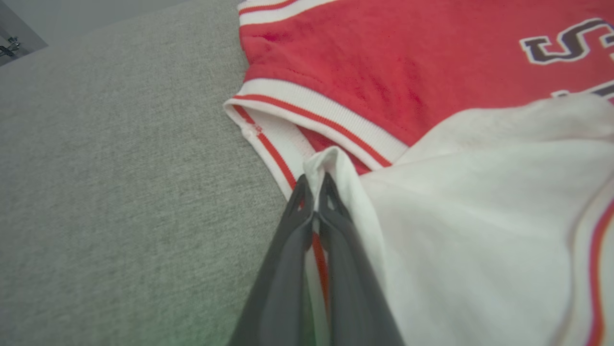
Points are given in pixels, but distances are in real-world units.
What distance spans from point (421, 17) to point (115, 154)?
18.1 centimetres

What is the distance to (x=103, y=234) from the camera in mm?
93

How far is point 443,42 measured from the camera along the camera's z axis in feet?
0.420

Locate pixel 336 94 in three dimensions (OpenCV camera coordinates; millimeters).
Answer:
(13, -32, 108)

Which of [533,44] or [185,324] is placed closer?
[185,324]

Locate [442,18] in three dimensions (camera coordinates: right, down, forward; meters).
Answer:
(0.081, -0.087, 0.136)

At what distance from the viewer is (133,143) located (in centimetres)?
11.3

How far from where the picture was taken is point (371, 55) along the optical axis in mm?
121

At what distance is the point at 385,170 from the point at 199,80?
0.363ft

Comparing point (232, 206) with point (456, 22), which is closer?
point (232, 206)

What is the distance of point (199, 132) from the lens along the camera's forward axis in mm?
113

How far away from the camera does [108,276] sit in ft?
0.281

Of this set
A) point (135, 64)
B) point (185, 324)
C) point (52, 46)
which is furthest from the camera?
point (52, 46)

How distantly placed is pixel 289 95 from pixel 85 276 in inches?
4.35

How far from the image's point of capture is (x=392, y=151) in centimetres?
10.0

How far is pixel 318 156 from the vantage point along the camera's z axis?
95 mm

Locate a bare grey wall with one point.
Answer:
(96,10)

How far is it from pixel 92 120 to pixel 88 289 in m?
0.089
